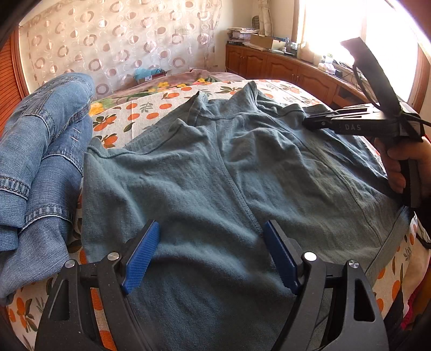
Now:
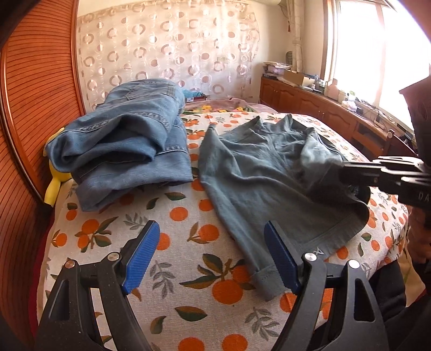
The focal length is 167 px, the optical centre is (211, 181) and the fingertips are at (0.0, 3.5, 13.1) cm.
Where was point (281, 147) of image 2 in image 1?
[232, 144]
